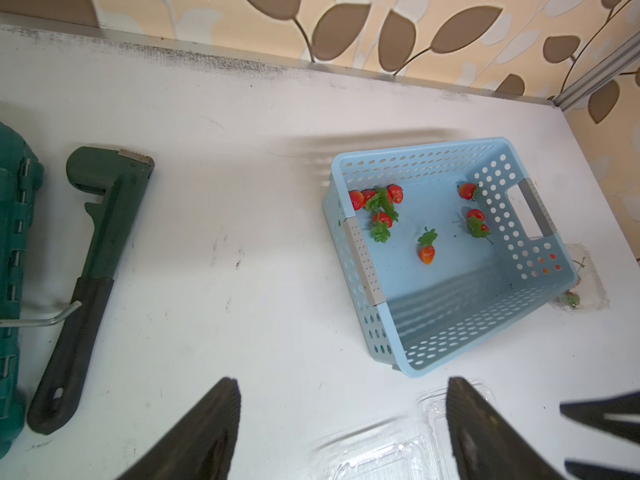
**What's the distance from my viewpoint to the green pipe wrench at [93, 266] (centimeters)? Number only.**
25.0

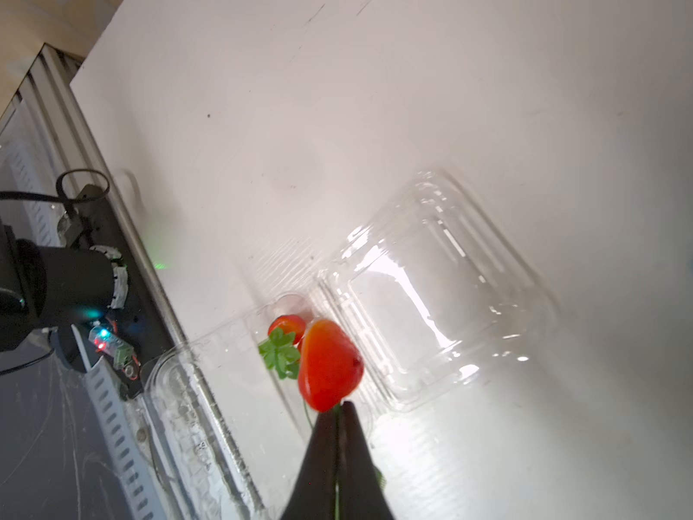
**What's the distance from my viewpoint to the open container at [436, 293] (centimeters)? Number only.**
18.8

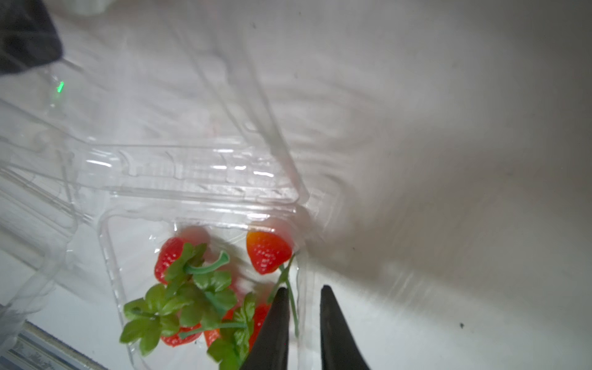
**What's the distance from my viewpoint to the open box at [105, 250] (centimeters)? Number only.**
14.0

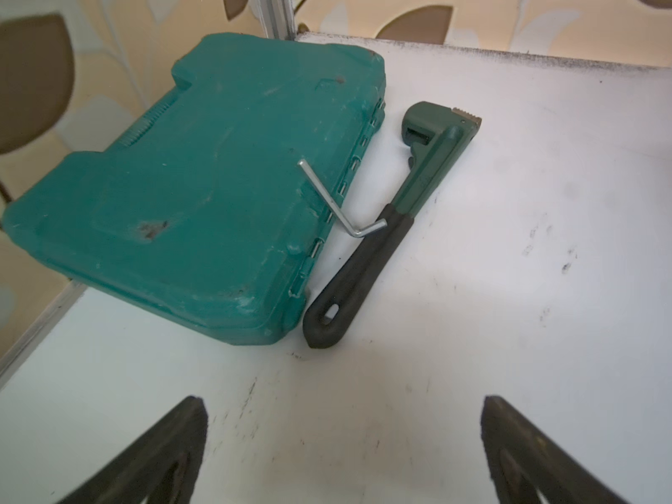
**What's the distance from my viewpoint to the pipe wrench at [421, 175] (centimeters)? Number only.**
21.6

